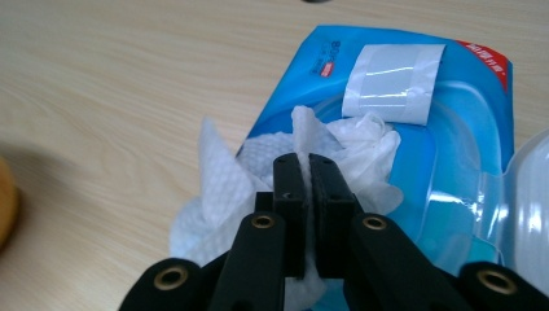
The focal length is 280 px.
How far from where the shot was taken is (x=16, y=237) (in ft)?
0.640

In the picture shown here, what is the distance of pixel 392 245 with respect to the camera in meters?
0.060

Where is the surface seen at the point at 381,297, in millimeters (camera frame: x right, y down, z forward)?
(19, 26, 51)

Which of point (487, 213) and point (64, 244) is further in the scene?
point (64, 244)

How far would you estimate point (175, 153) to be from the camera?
21.7cm

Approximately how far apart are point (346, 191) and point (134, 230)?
162 millimetres

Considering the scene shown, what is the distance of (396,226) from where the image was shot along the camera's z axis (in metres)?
0.067

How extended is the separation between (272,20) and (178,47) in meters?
0.104

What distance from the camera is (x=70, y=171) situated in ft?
0.726

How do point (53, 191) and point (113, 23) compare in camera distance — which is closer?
point (53, 191)

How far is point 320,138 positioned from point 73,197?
0.627 feet

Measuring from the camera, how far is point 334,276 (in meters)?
0.076

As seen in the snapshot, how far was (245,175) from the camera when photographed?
109 mm

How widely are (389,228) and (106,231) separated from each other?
0.621 ft

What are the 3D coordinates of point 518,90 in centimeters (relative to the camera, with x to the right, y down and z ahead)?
(18.2, -4.9, 20.8)

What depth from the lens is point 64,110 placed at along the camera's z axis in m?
0.262

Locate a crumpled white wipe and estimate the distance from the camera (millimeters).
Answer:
[227, 188], 109 millimeters

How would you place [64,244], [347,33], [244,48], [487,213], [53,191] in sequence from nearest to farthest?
[487,213] < [347,33] < [64,244] < [53,191] < [244,48]

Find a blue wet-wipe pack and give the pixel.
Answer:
(455, 161)
